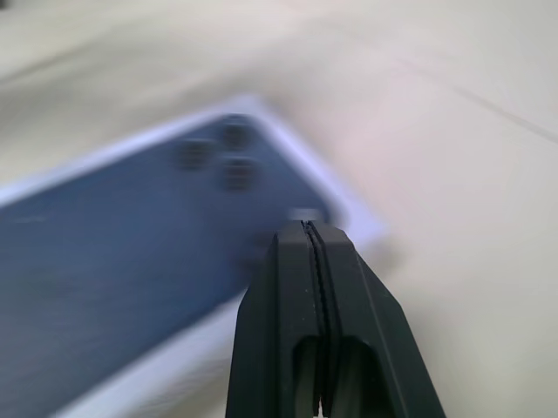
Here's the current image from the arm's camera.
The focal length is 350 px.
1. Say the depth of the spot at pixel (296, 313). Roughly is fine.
61 mm
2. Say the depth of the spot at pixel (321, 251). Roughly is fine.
75 mm
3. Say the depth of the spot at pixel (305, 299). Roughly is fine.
64 mm
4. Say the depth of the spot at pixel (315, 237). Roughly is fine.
80 mm
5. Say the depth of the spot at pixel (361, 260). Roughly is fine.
75 mm
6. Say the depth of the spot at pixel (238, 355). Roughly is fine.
60 mm
